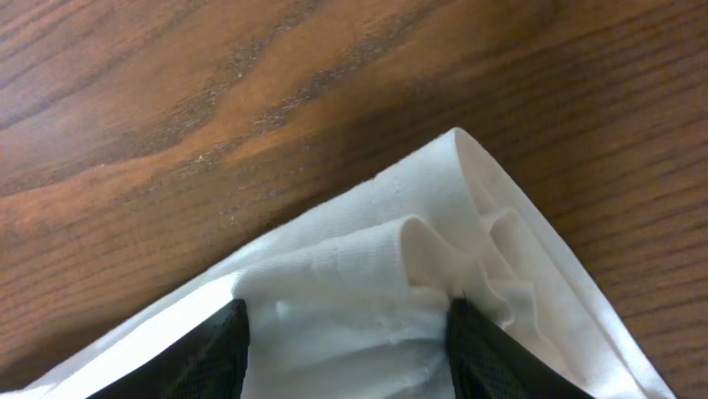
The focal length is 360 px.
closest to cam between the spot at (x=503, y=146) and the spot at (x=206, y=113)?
the spot at (x=503, y=146)
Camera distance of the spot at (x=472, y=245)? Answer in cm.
about 8.9cm
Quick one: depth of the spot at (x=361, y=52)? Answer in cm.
about 10.9cm
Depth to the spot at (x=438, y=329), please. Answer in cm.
about 9.0cm
